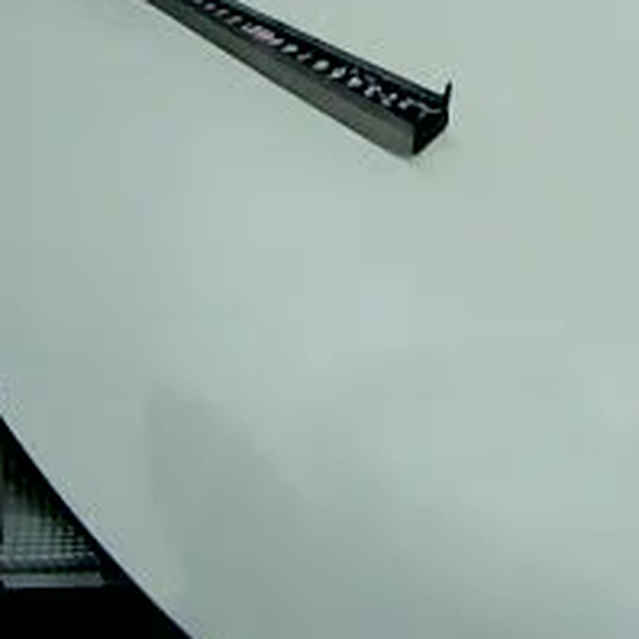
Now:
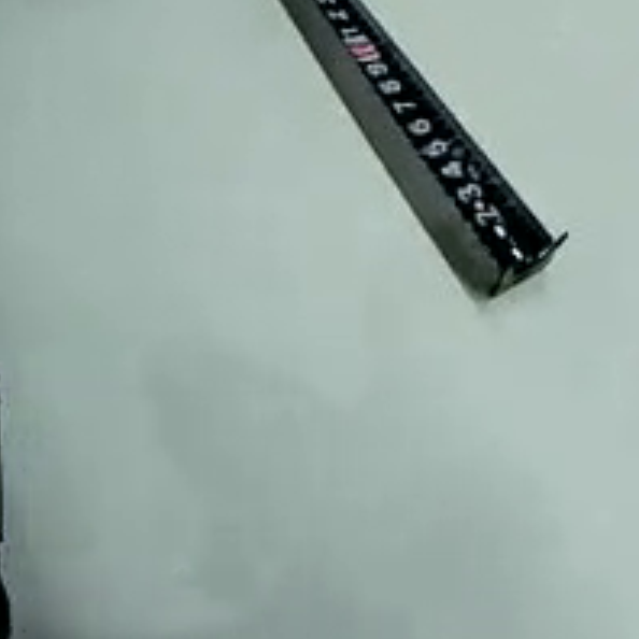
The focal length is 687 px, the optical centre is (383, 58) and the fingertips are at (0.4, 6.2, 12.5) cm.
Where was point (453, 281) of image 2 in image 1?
[383, 155]
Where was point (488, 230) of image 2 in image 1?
[397, 108]
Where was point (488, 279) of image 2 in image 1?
[409, 142]
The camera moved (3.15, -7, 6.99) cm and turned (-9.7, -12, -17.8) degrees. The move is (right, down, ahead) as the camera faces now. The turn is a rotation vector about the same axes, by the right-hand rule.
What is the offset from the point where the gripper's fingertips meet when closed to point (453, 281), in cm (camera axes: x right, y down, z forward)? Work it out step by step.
Same point in image 1: (383, 155)
Lens distortion: small
With the camera's turn undone = (383, 155) rotated by (9.7, 12, 17.8) degrees = (514, 58)
Shift in y = 58 - 281 = -223 px
Pixels from centre = 58 - 58 = 0 px
Depth = (focal length × move down - pixels from centre × move ahead) / shift = (687 × (-7) - 0 × 6.99) / (-223) = (-4809 - 0) / (-223) = -4809 / (-223) = 21.6 cm
Right of the camera ≈ 2.3 cm
Down from the camera ≈ 7.3 cm
From the fingertips = (right, down, depth) - fingertips = (2.3, 7.3, 21.6) - (0.4, 6.2, 12.5) = (1.9, 1.1, 9.1) cm
Between the fingers? no
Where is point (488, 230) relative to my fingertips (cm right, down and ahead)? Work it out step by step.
Same point in image 1: (397, 108)
Lens distortion: small
With the camera's turn undone = (397, 108) rotated by (9.7, 12, 17.8) degrees = (544, 17)
Shift in y = 17 - 230 = -213 px
Pixels from centre = 17 - 58 = -41 px
Depth = (focal length × move down - pixels from centre × move ahead) / shift = (687 × (-7) - (-41) × 6.99) / (-213) = (-4809 - (-286.59)) / (-213) = -4522.41 / (-213) = 21.2 cm
Right of the camera ≈ 3.4 cm
Down from the camera ≈ 5.5 cm
From the fingertips = (right, down, depth) - fingertips = (3.4, 5.5, 21.2) - (0.4, 6.2, 12.5) = (3.0, -0.7, 8.7) cm
Between the fingers? no
